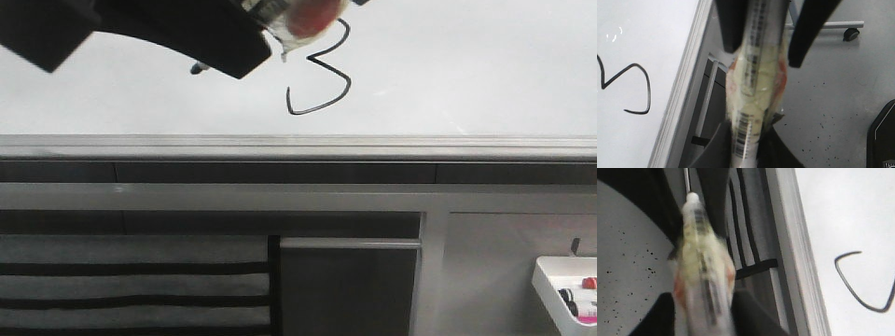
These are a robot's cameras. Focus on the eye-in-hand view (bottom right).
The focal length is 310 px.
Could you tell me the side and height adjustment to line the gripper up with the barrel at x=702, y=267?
0.1 centimetres to the left and 1.9 centimetres up, then it's aligned.
